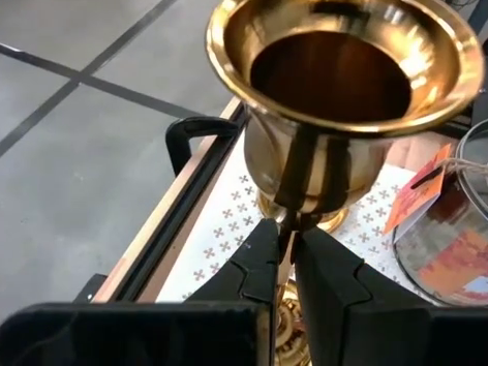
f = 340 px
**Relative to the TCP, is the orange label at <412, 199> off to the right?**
yes

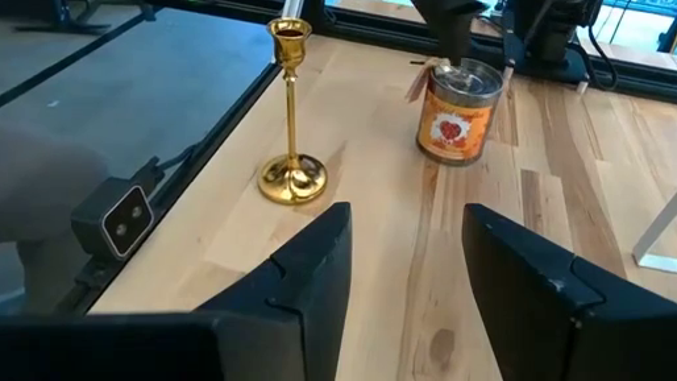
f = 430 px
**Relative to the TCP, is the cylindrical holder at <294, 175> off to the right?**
no

